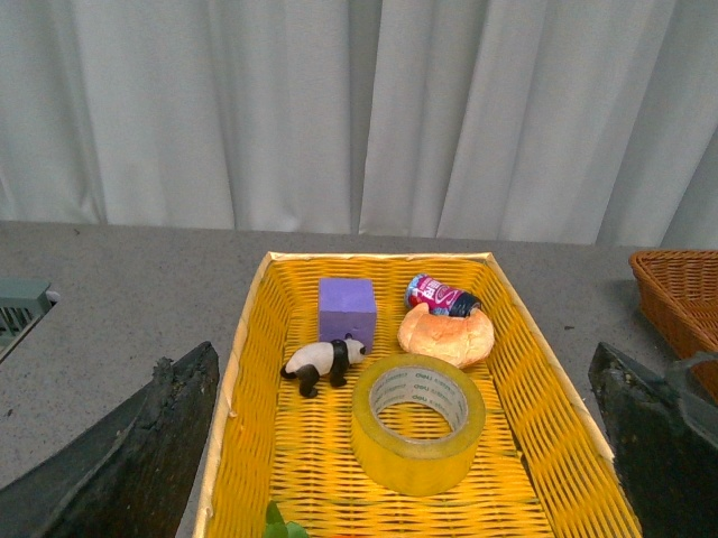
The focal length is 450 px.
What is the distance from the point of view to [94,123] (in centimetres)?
63.1

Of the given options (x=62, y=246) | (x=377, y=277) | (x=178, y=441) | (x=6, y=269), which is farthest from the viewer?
(x=62, y=246)

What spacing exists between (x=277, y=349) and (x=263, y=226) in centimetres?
30.2

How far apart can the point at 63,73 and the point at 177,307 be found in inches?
14.56

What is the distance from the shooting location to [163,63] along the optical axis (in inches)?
22.92

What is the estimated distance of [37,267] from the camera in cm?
61.6

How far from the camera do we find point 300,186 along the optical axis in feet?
2.237

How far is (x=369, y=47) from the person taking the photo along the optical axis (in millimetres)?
583

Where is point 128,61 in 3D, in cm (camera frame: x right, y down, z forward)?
(-30.3, -28.2, 58.2)

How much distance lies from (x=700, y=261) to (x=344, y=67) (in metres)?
0.538

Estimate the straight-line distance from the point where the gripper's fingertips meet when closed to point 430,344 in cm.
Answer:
34.9

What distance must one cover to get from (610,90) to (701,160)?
206mm

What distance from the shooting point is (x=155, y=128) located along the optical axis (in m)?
0.630

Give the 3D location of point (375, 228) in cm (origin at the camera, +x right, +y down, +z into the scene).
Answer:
(2.6, -7.6, 71.9)

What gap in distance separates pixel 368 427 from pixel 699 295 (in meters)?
0.521

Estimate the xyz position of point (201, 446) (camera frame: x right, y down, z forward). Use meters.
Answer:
(-0.032, 0.035, 0.090)

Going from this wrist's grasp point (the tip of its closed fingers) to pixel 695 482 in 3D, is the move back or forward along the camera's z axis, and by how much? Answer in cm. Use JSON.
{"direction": "back", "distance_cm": 3.0}

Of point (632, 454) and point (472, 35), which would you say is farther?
point (472, 35)

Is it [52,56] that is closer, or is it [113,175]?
[52,56]

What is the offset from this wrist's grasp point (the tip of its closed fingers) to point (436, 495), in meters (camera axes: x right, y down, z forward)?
(0.053, 0.159, 0.257)

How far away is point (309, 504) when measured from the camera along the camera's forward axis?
13.61 inches

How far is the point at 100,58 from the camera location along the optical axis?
581 mm

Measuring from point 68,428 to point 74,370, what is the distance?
0.079 m

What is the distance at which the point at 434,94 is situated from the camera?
603 millimetres

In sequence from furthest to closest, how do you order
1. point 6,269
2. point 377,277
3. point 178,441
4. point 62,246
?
point 62,246 > point 6,269 > point 377,277 > point 178,441

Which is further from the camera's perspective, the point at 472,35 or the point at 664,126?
the point at 664,126

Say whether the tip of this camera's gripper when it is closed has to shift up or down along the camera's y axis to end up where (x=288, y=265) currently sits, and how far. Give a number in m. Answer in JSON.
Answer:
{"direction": "up", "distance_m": 0.031}
